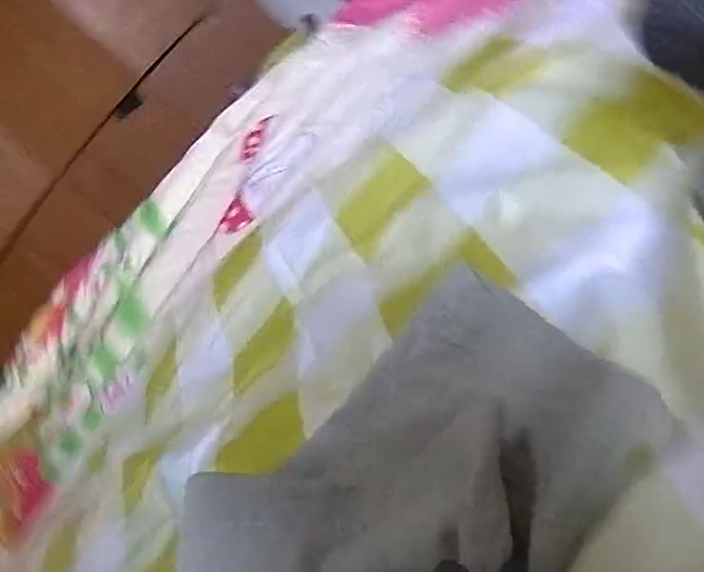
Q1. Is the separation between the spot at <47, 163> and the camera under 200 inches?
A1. yes

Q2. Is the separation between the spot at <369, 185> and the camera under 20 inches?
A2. yes

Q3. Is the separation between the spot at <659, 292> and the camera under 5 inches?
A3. no

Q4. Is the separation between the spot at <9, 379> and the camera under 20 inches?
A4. no

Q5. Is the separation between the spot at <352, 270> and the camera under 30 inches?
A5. yes

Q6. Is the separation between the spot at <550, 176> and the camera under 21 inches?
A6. yes

